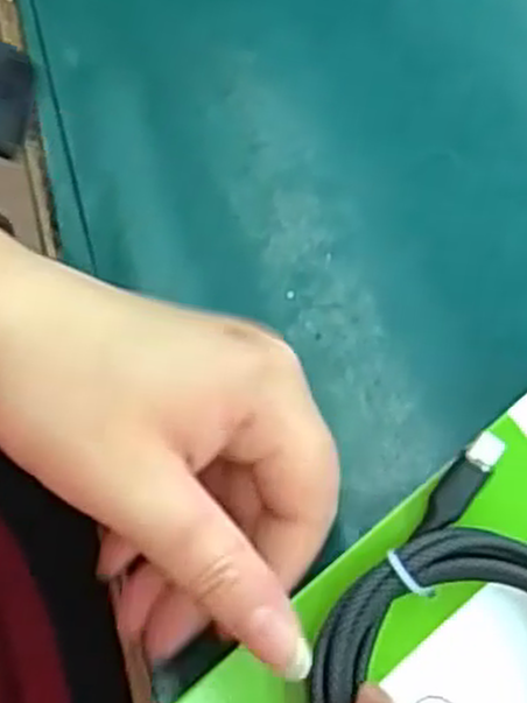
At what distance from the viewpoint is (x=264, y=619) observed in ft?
0.76

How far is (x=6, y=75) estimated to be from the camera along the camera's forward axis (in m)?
0.26

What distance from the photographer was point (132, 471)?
0.23 meters

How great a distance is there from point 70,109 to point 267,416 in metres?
0.17

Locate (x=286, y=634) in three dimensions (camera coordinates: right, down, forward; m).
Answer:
(0.006, 0.070, 0.232)

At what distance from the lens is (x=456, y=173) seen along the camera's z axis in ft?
1.06

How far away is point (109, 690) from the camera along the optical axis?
45.5 centimetres

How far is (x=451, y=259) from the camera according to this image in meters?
0.31

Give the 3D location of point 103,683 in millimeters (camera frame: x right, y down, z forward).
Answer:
(-74, 157, 455)

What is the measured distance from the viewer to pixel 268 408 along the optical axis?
23.4 cm

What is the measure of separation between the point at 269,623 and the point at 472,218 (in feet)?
0.52

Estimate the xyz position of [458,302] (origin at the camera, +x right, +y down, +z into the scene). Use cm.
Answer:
(6.8, -1.7, 31.2)

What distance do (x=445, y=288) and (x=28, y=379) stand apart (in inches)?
5.85

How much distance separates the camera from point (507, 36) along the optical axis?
0.34 metres

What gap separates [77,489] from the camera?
0.23 metres

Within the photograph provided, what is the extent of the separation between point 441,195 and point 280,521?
137mm

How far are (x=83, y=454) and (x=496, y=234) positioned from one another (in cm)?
16.5
